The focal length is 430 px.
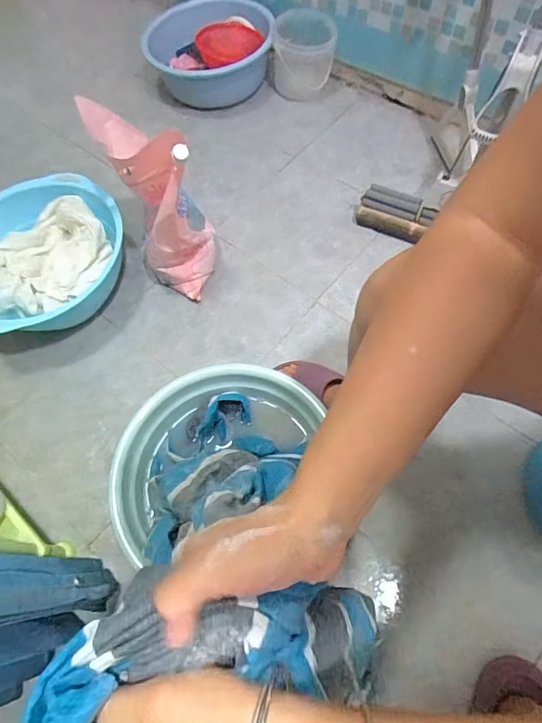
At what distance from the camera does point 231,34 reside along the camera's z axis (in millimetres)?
1186

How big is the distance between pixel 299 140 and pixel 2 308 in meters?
0.810

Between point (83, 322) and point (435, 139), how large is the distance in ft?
3.044

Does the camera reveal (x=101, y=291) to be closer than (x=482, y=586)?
No

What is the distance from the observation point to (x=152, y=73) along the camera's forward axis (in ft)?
4.170

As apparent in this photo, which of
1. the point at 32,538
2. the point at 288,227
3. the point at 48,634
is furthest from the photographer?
the point at 288,227

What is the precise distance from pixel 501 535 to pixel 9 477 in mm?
824

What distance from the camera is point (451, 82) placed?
3.432ft

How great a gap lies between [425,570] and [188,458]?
0.401m

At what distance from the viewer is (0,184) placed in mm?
1235

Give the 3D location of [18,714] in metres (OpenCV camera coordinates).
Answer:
(-0.392, 0.547, 0.666)

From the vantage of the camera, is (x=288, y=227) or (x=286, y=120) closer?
(x=288, y=227)

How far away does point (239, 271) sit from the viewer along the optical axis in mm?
932

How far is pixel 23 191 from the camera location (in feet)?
2.939

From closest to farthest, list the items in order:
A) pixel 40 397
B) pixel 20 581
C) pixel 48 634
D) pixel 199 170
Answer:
1. pixel 20 581
2. pixel 48 634
3. pixel 40 397
4. pixel 199 170

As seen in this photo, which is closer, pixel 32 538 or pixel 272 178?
pixel 32 538

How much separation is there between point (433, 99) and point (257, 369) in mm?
901

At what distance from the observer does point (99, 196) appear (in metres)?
0.891

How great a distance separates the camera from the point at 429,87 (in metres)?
1.068

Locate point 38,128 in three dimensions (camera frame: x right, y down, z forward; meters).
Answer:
(-0.636, -0.639, 1.178)

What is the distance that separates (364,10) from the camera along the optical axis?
1.054m

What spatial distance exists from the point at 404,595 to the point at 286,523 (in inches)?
20.68

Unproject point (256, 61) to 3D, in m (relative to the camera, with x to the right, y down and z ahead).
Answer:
(-0.037, -0.767, 1.099)
